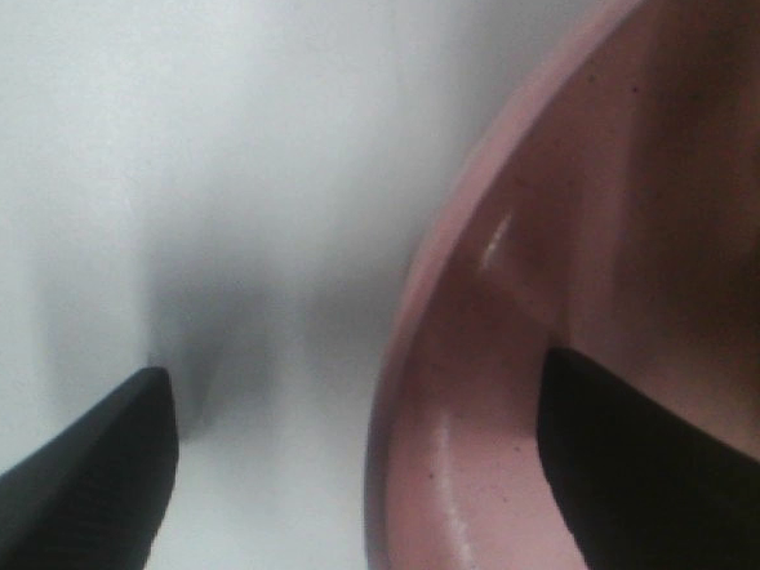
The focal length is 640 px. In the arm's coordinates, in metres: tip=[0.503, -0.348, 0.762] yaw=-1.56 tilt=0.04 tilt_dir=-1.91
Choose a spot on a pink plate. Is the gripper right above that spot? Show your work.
Pink plate: pixel (515, 339)
Spot straight below the gripper: (371, 430)
Gap right in the picture ≈ 0.026 m
Gap up in the picture ≈ 0.019 m
Picture right, in the arm's axes = (cos(yaw), sin(yaw)) = (cos(-1.56), sin(-1.56)) = (0.011, -1.000)
Picture up, in the arm's axes = (-sin(yaw), cos(yaw)) = (1.000, 0.011)
Move = gap right × picture right + gap up × picture up = 0.026 × (0.011, -1.000) + 0.019 × (1.000, 0.011) = (0.019, -0.026) m
Goal = tip + move = (0.503, -0.348) + (0.019, -0.026) = (0.522, -0.374) m
Length of the move = √(0.019² + (-0.026)²) = 0.032 m
Lined up (within 0.02 m)? 0.032 ≥ 0.02, so no
